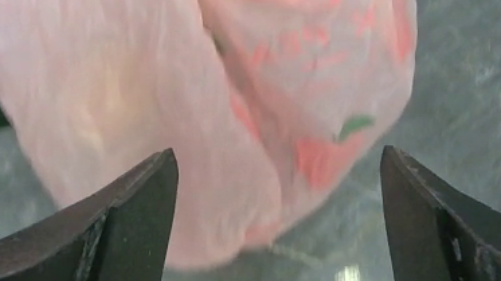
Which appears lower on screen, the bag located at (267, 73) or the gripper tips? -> the gripper tips
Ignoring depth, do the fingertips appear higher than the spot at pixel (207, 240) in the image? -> yes
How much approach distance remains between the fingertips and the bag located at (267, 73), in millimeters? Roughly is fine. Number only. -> 149
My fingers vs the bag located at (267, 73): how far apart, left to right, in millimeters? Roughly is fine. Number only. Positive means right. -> -8
